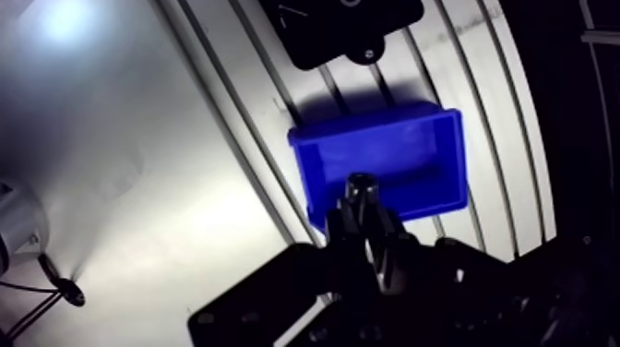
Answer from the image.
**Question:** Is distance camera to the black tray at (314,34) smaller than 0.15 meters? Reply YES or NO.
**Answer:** NO.

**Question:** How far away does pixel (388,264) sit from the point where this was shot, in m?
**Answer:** 0.135 meters.

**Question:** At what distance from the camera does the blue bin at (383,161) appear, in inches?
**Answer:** 15.6 inches.

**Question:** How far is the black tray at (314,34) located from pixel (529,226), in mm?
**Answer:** 382 millimeters.

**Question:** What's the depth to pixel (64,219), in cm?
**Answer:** 44.2 centimeters.

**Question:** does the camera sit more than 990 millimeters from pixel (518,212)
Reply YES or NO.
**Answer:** NO.

